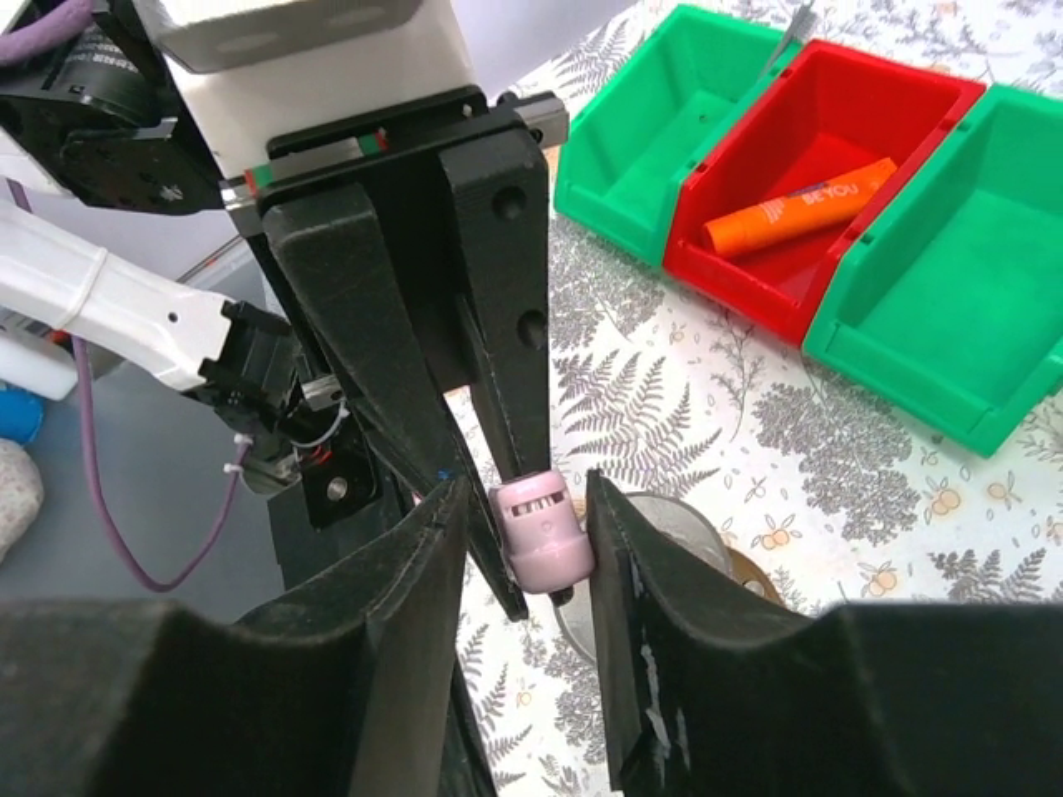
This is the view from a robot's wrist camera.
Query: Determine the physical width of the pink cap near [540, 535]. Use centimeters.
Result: 1.5
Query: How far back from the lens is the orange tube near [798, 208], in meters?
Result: 0.448
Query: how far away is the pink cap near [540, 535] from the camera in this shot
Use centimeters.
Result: 12.6
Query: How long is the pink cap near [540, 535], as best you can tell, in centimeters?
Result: 2.3
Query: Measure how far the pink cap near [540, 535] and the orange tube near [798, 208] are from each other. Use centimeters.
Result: 40.3
